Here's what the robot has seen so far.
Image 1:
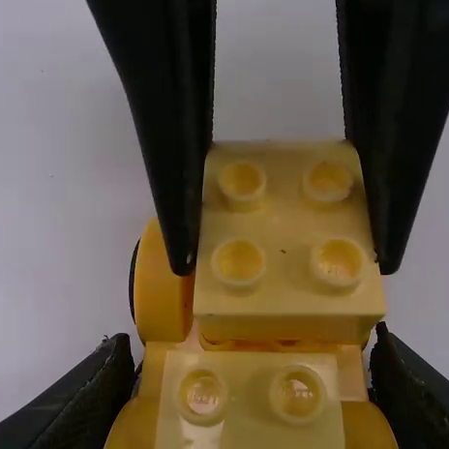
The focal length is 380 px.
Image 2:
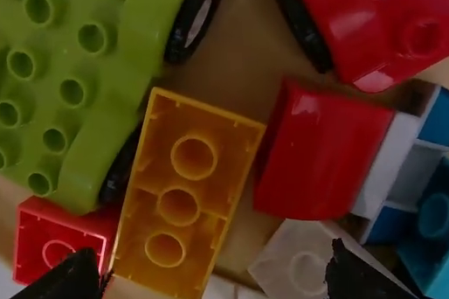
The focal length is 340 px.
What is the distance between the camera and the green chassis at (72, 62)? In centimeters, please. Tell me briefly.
It's 10.0 centimeters away.
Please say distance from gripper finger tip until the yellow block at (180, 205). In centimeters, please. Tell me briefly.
Close to 2.0 centimeters.
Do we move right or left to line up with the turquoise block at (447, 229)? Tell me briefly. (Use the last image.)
Confirmed: right.
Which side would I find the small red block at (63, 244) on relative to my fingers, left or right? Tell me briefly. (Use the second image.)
Looks like left.
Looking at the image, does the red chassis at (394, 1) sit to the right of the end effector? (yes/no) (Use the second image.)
yes
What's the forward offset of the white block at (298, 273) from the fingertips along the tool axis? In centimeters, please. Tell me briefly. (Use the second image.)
About 0.8 centimeters, forward only.
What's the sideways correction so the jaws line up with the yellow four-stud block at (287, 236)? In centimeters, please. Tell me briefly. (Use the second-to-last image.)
Around 0.7 centimeters right.
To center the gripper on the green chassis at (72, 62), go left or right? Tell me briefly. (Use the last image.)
It's left for the green chassis at (72, 62).
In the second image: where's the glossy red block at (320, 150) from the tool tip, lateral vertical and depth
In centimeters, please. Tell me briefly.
About 2.8 centimeters right, 3.2 centimeters up and 0.8 centimeters forward.
